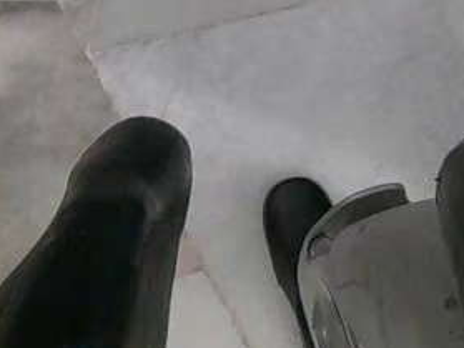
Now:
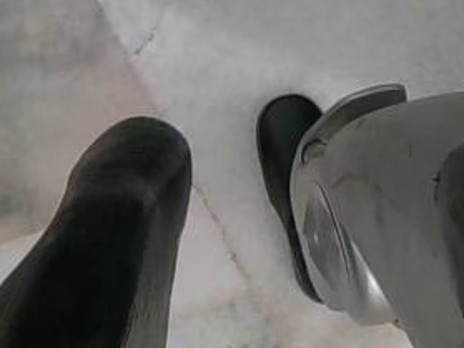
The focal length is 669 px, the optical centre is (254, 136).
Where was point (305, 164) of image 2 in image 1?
[311, 258]
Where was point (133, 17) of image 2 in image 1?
[141, 107]
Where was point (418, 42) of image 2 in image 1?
[416, 122]
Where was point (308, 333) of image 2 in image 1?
out of view
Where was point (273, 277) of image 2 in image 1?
out of view
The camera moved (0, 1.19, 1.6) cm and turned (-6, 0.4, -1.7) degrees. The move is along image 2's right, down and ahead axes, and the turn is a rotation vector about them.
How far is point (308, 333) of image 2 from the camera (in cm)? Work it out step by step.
Same point in image 1: out of view, so can't triangulate
Depth ≈ 60.8 cm
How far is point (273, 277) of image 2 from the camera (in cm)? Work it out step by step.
Same point in image 1: out of view, so can't triangulate
Depth ≈ 60.1 cm
